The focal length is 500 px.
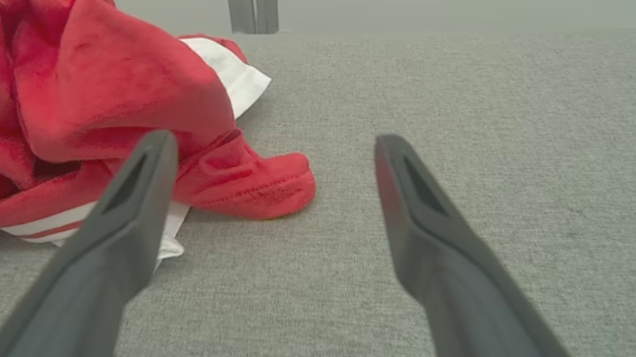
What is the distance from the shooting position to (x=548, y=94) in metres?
0.353

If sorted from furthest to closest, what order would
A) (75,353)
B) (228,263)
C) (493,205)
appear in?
(493,205) → (228,263) → (75,353)

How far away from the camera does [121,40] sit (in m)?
0.178

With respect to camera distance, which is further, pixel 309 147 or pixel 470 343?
pixel 309 147

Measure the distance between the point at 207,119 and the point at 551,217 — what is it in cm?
17.3

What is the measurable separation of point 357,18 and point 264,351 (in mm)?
614

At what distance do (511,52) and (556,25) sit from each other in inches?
15.28

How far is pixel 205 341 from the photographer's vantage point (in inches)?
8.27

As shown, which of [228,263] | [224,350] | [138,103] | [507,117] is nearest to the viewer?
[138,103]

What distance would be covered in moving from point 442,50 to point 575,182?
171 millimetres

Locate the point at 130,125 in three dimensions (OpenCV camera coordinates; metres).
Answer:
(-0.073, -0.020, 0.191)

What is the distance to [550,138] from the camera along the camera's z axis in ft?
1.017

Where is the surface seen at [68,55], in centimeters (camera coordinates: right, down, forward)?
(-9.7, -4.7, 18.2)

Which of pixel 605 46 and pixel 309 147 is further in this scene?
pixel 605 46

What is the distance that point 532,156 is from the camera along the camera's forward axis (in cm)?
29.7

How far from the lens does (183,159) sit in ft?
0.745

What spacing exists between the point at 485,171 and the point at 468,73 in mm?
116

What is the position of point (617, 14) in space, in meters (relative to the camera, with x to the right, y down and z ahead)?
(0.415, -0.228, 0.719)

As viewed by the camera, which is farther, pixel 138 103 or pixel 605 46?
pixel 605 46

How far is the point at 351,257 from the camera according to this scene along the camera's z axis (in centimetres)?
24.1

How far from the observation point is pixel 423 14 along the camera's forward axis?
2.384ft

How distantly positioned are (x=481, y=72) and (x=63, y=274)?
357mm

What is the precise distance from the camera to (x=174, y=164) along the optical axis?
0.333ft
